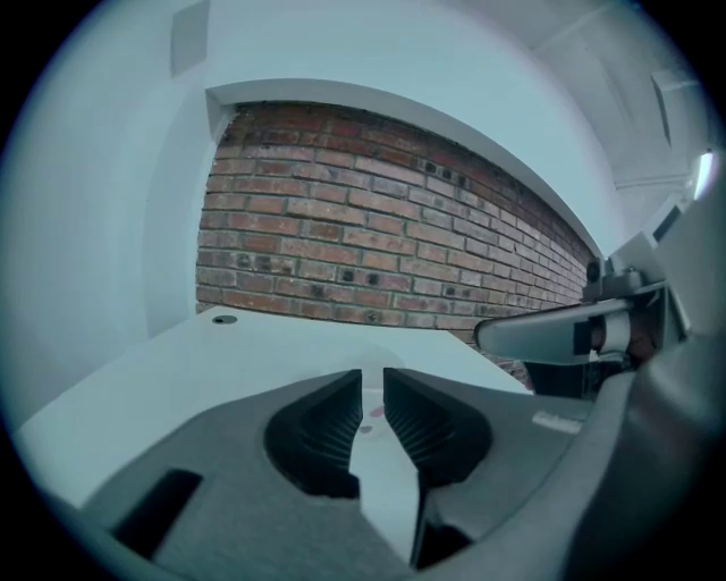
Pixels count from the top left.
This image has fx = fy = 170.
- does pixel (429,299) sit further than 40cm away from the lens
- Yes
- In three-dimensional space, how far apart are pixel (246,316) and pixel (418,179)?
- Roughly 66.9cm
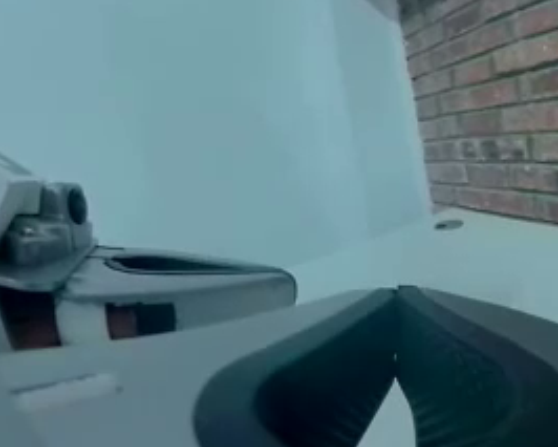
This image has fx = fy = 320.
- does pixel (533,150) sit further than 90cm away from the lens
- No
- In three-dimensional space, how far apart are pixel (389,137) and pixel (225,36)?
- Roughly 50.3cm
